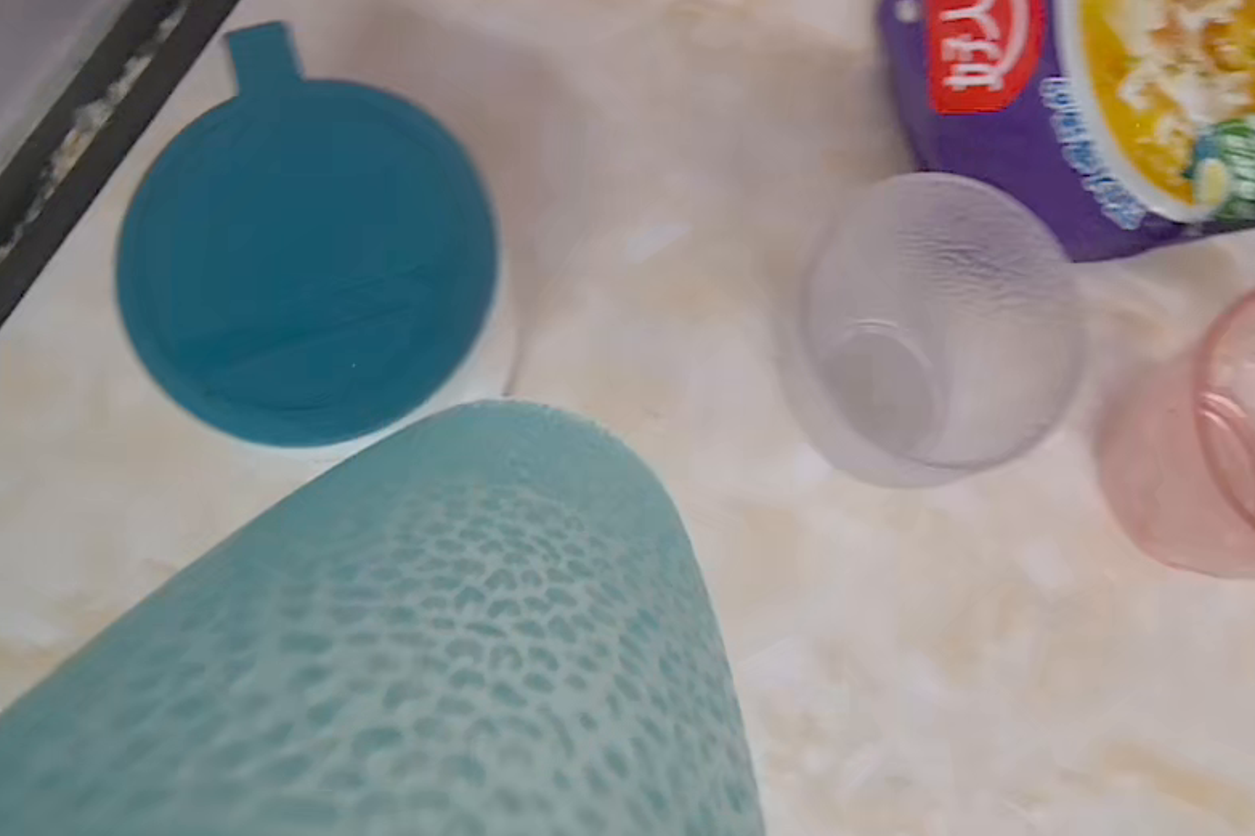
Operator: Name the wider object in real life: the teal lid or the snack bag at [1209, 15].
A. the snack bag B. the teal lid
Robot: A. the snack bag
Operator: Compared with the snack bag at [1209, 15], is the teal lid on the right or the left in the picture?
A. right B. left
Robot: B. left
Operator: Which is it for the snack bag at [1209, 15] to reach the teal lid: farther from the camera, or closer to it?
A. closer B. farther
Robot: A. closer
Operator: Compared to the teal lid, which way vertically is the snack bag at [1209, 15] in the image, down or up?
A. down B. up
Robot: B. up
